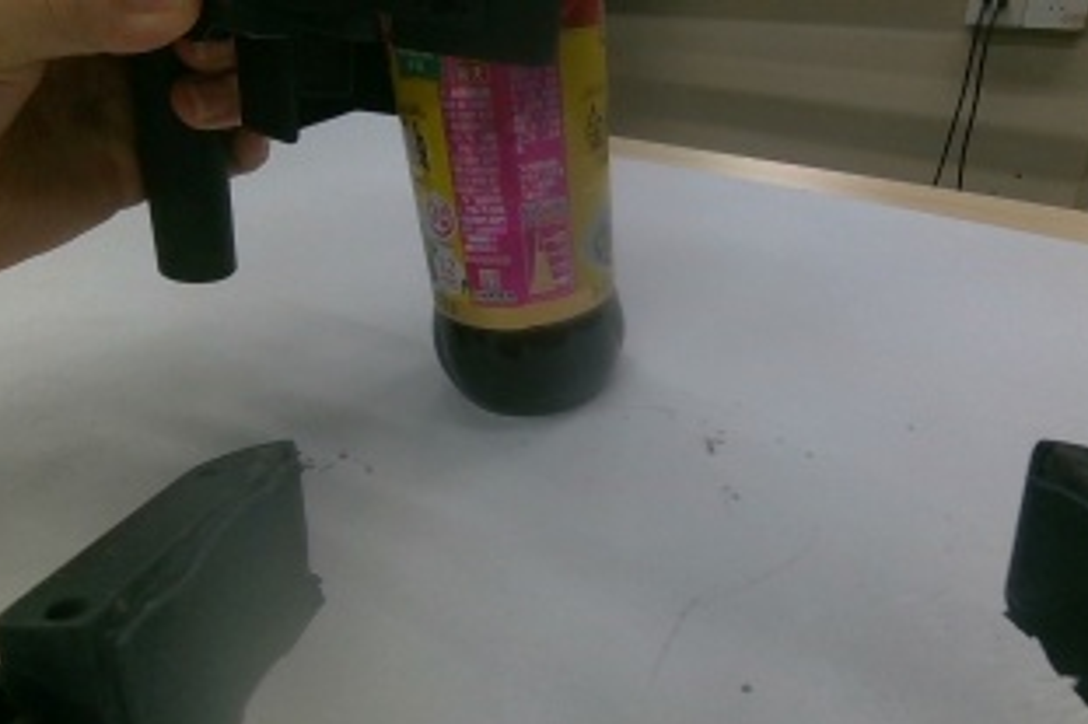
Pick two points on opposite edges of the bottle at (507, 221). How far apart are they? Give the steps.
True size ≈ 10.4 cm
Edge pixels: (499, 65), (519, 414)
Size in pixels = √((519 - 499)² + (414 - 65)²) = 350 px
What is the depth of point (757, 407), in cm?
25.4
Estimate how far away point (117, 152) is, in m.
0.216
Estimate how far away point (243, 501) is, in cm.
7.8
